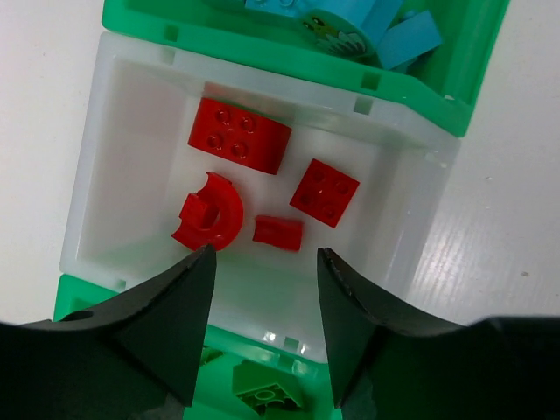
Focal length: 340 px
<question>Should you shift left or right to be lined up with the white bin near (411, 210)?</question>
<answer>Right.</answer>
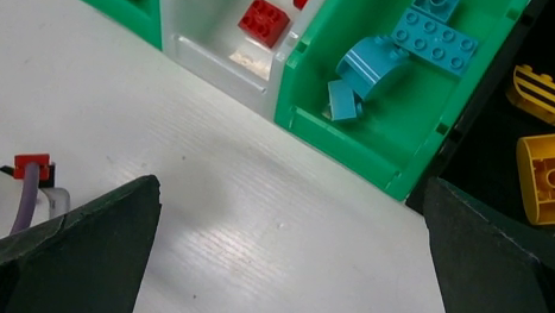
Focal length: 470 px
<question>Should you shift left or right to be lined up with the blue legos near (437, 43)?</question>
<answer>Right.</answer>
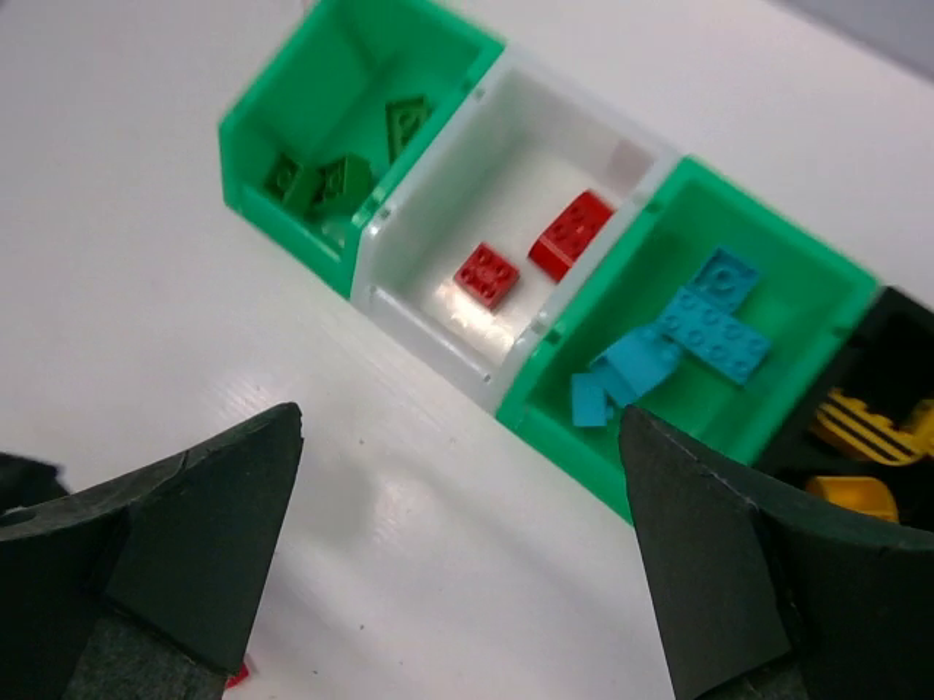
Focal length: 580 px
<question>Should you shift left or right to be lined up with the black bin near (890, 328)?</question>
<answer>Right.</answer>
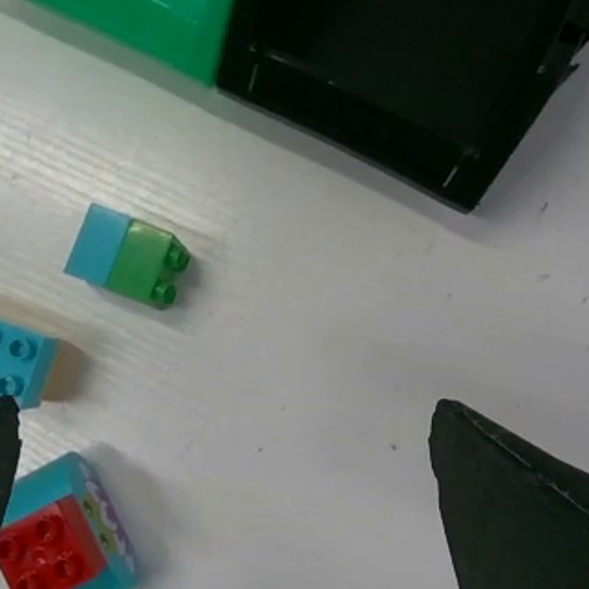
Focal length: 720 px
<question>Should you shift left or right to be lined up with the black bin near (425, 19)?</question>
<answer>Right.</answer>
